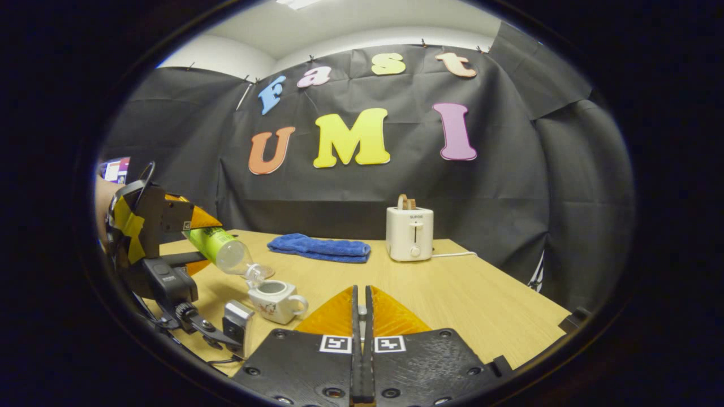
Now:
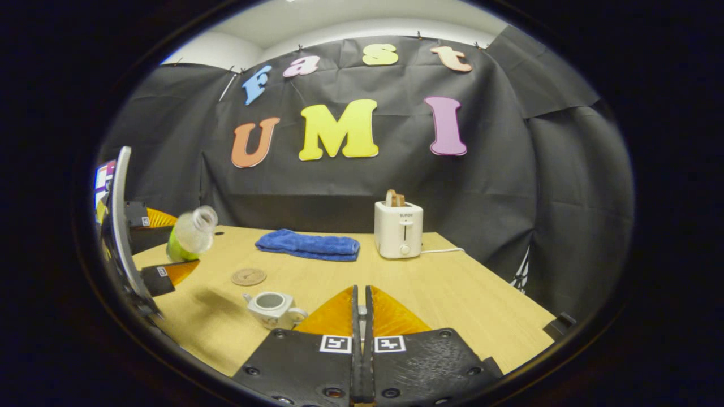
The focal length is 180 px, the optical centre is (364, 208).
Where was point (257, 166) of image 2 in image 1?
[273, 173]
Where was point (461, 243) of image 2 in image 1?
[475, 248]
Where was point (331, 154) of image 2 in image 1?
[345, 161]
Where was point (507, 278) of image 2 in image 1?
[522, 281]
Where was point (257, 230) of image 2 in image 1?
[271, 234]
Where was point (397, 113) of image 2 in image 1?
[407, 121]
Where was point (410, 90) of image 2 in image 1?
[418, 97]
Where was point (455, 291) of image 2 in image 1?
[464, 291]
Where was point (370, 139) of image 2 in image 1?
[382, 147]
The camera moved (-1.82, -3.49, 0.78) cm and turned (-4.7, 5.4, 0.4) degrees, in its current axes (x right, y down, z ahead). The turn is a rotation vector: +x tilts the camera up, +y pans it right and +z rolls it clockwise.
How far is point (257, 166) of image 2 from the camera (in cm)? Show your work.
Same point in image 1: (273, 173)
Lens distortion: too large to triangulate
Depth by eye ≈ 77.6 cm
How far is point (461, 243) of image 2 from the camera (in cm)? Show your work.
Same point in image 1: (475, 248)
Lens distortion: too large to triangulate
Depth by eye ≈ 69.6 cm
